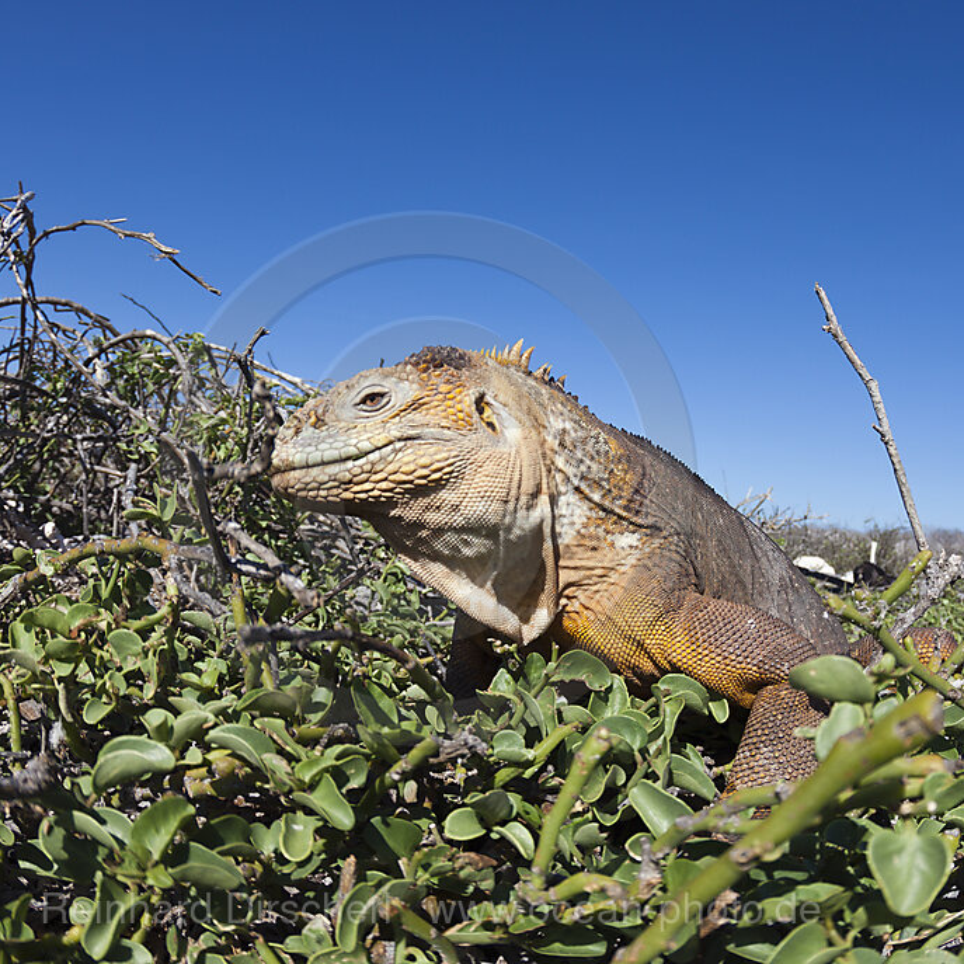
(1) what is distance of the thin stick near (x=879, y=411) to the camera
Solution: 0.65m
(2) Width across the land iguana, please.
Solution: 0.20m
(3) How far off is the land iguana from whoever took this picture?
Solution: 0.68m
